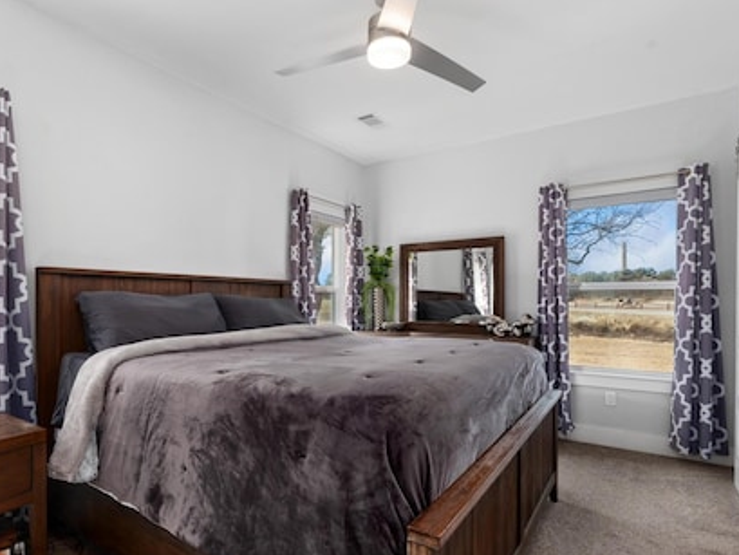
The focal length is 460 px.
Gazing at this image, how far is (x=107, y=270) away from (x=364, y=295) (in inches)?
105

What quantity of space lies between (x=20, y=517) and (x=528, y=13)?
350 centimetres

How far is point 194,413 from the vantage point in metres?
1.45

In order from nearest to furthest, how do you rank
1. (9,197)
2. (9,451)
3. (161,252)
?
(9,451) → (9,197) → (161,252)

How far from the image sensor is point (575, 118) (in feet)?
13.5

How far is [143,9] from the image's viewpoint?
2.42m

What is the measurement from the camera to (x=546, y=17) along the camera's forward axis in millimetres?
2687

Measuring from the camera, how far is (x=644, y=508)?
2711 mm

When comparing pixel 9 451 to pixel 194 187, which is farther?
pixel 194 187

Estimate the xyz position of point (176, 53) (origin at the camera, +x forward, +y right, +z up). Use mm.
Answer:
(2843, -1219, 1389)

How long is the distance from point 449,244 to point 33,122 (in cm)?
349

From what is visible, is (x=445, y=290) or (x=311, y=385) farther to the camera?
(x=445, y=290)

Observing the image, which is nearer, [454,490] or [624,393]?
[454,490]

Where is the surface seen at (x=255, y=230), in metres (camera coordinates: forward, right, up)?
(3.72, -0.95, 0.38)

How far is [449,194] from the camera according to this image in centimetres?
477

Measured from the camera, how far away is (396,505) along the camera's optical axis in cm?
110

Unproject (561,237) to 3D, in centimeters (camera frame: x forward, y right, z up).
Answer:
(405, 156, 32)

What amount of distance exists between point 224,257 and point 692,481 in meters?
3.51

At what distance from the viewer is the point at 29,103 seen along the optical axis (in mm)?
2291

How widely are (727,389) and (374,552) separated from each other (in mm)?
3471

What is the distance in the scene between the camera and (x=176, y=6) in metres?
2.40

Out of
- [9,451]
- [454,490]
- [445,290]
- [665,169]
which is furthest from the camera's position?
[445,290]

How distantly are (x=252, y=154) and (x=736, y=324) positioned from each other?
365 centimetres
